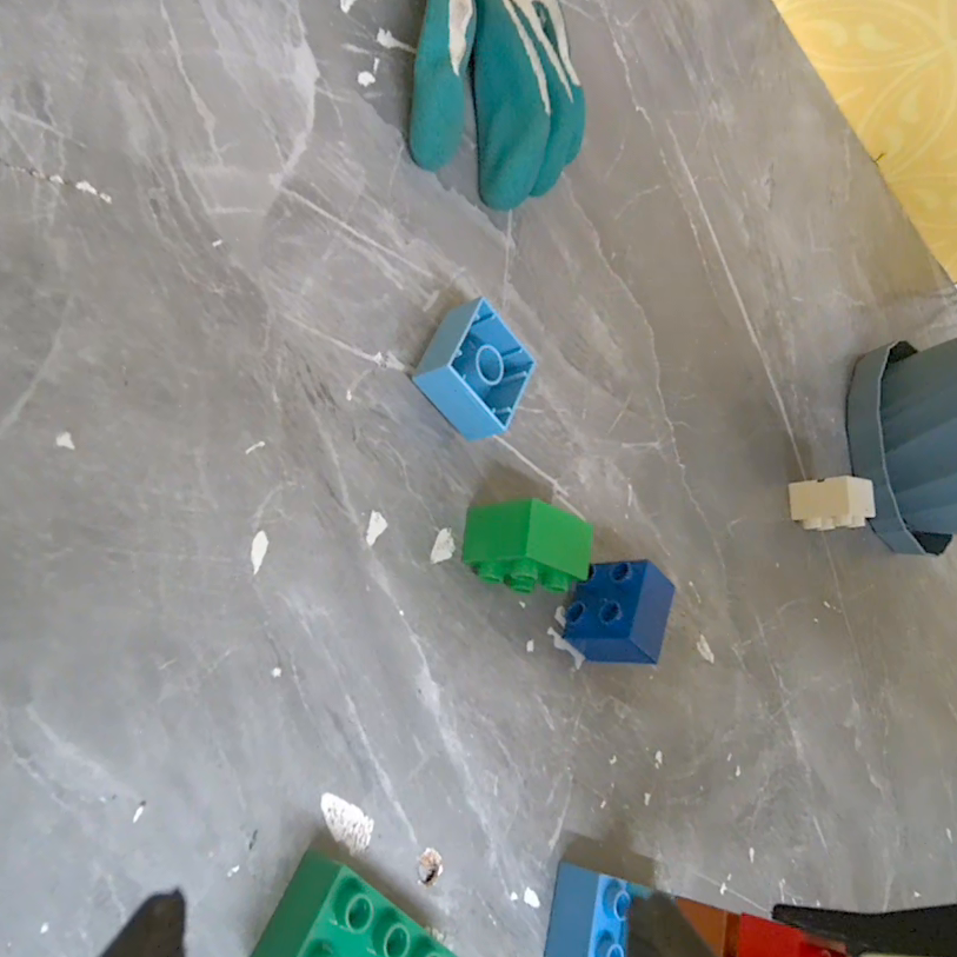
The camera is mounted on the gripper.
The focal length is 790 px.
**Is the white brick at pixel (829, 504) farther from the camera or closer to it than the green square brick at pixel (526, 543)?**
Farther.

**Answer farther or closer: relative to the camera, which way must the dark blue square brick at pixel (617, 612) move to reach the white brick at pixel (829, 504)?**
Farther.

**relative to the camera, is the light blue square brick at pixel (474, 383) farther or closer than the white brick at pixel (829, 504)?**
Closer.

